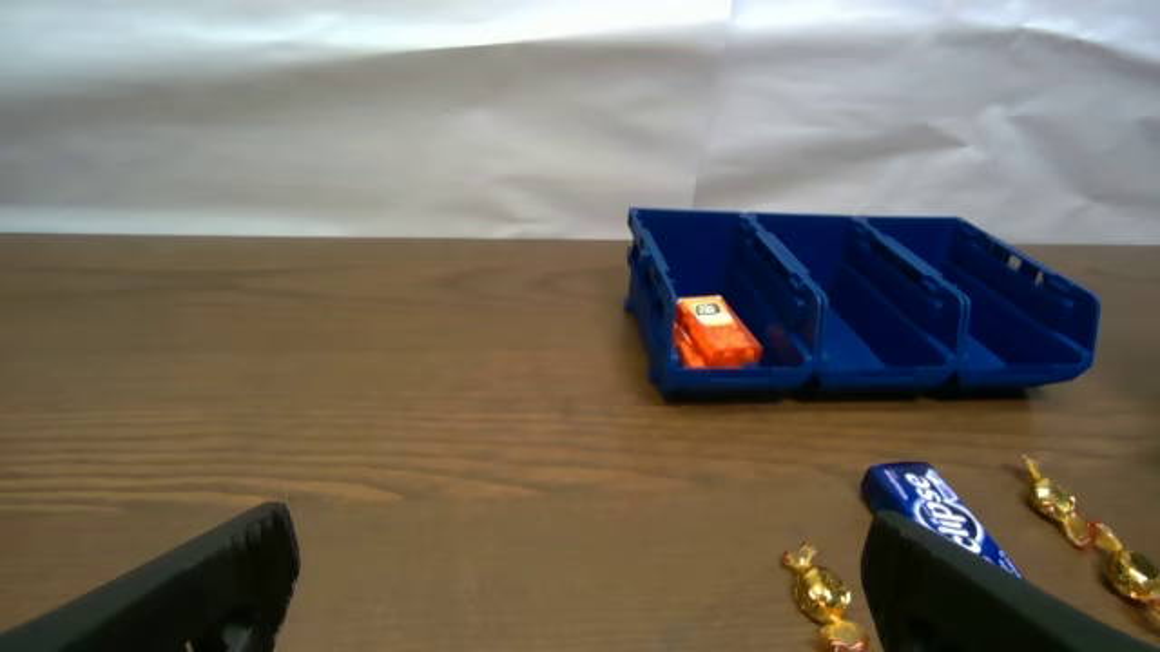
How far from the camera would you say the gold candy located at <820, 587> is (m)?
~0.274 metres
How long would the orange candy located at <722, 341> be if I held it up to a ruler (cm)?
~6.1 centimetres
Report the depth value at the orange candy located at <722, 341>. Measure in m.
~0.388 metres
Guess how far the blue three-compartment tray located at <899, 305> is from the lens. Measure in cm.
~43.8 centimetres
